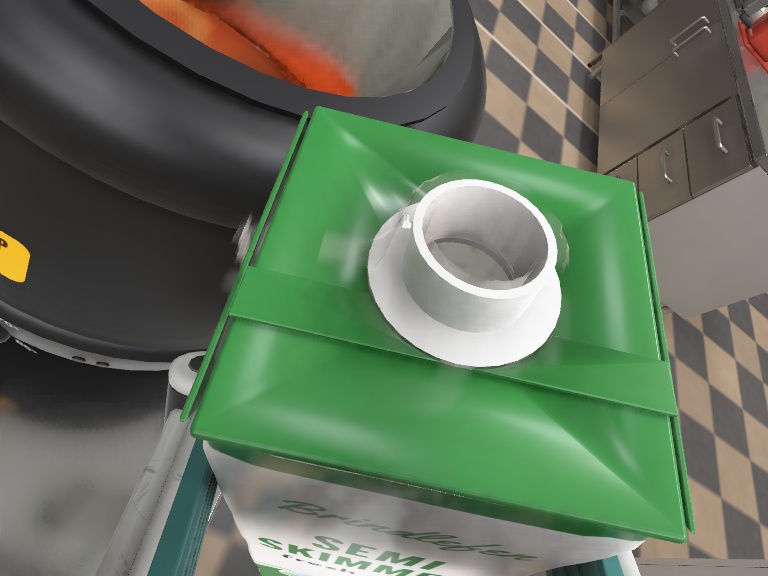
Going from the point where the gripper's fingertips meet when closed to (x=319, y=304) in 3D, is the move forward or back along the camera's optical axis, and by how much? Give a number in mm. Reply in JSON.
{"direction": "back", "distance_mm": 94}

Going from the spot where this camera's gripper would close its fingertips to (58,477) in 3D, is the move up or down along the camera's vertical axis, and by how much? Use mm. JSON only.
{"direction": "down", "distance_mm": 106}

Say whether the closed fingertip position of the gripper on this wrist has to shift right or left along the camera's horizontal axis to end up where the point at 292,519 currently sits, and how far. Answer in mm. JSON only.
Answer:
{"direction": "left", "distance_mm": 20}

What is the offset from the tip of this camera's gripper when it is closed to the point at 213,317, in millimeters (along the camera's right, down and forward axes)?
(-100, -10, 125)

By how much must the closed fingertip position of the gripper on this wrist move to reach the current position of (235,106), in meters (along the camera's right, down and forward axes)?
(-0.059, -0.095, 0.024)

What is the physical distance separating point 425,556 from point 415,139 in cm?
8.1

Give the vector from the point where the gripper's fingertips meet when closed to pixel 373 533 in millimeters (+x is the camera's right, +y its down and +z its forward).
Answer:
(-5, 17, -78)

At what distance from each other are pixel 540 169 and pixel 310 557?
0.364 ft

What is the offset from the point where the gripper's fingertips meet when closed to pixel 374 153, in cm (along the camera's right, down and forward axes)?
(-0.5, -5.2, -7.4)

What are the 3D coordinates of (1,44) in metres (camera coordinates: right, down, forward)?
(-0.121, -0.077, 0.165)

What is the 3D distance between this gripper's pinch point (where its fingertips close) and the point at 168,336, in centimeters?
18.8

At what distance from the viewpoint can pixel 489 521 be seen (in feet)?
0.24

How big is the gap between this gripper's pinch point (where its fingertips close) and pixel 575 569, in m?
0.08

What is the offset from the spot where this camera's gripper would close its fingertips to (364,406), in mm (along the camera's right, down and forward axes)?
(-6, -11, -101)

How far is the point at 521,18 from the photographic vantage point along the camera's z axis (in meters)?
3.16

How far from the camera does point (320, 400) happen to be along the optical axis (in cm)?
6.9

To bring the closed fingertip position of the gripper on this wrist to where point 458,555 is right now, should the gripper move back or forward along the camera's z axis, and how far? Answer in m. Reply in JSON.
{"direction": "back", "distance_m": 0.074}

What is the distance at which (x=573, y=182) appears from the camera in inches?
3.95

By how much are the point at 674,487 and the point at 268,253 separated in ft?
0.22

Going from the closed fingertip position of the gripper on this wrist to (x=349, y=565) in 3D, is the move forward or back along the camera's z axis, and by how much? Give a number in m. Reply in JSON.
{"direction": "back", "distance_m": 0.036}
